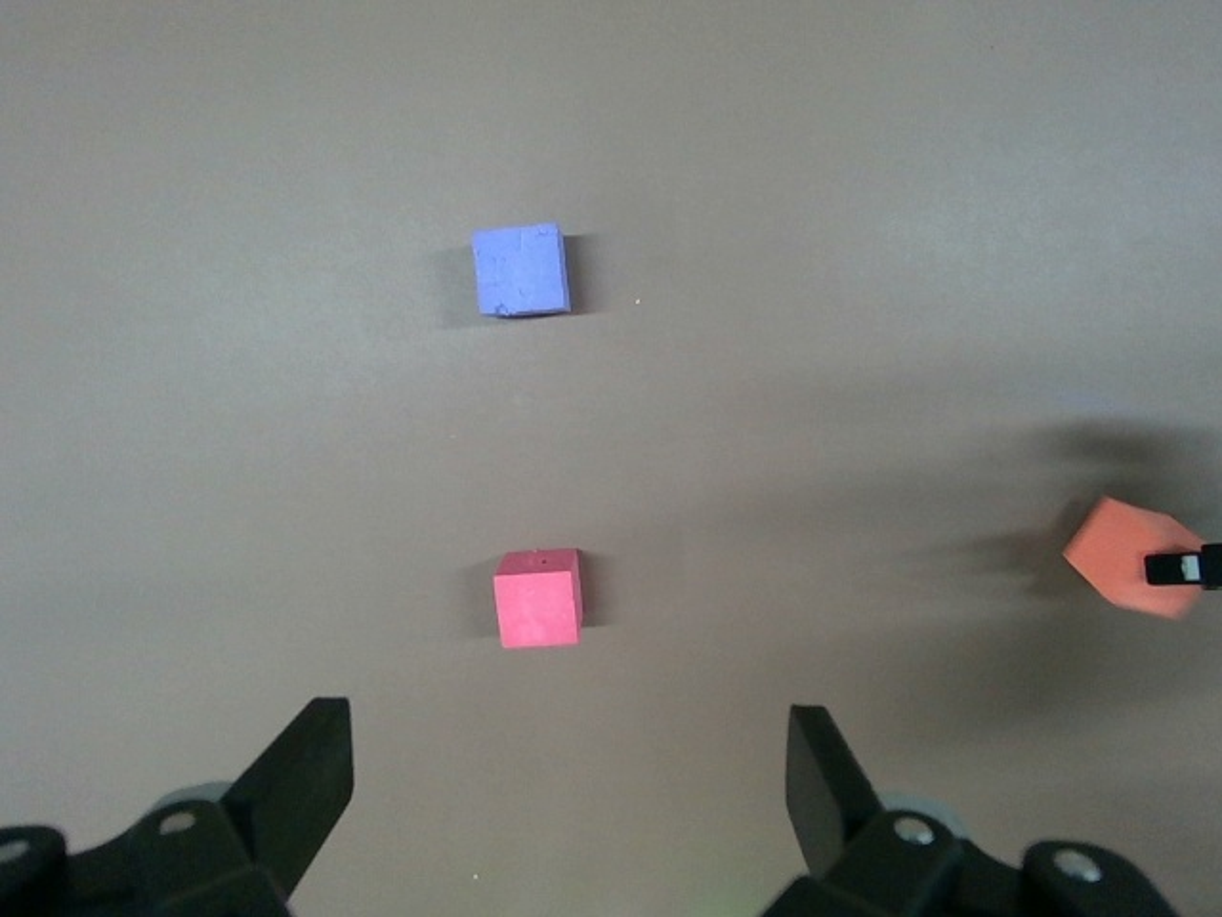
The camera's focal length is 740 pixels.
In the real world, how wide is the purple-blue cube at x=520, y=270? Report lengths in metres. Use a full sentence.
The real width of the purple-blue cube at x=520, y=270 is roughly 0.066 m.
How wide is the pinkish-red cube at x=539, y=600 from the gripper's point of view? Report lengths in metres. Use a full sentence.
Measured across, the pinkish-red cube at x=539, y=600 comes to 0.066 m.
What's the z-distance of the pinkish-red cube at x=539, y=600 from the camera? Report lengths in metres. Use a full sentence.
The pinkish-red cube at x=539, y=600 has a depth from the camera of 0.563 m.
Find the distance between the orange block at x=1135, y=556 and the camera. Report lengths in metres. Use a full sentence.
Looking through the camera, the orange block at x=1135, y=556 is about 0.548 m away.
